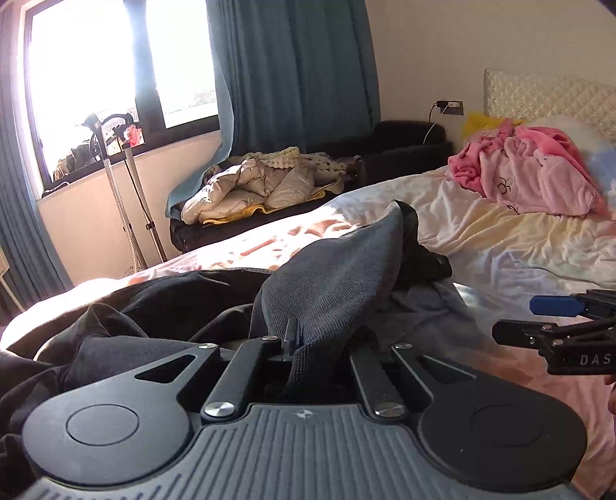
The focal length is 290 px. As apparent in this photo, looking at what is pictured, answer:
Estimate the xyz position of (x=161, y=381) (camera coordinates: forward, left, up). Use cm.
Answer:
(7.4, 4.3, -3.7)

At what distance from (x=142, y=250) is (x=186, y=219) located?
43.1 cm

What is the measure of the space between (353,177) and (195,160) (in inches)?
36.17

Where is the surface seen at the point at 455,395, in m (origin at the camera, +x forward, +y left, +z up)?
(0.060, -0.038, -0.035)

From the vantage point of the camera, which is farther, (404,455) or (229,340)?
(229,340)

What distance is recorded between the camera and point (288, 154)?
1.313 metres

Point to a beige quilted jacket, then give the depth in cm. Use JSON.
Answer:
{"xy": [250, 189], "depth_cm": 127.5}

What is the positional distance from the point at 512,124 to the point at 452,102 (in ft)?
1.966

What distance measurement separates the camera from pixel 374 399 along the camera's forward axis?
0.212 feet

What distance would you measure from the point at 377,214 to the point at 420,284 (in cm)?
29.9

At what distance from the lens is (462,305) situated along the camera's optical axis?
1.133ft

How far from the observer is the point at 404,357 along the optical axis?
8.6 cm

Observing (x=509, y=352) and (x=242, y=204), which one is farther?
(x=242, y=204)

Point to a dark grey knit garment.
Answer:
[338,269]

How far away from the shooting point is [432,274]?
1.334 feet

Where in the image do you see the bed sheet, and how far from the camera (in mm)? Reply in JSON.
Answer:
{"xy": [500, 239], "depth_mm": 521}

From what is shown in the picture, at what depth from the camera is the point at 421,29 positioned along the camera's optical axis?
1256mm

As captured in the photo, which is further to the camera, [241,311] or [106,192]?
[106,192]

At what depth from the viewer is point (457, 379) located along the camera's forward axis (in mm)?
72

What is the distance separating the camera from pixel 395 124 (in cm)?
177.4
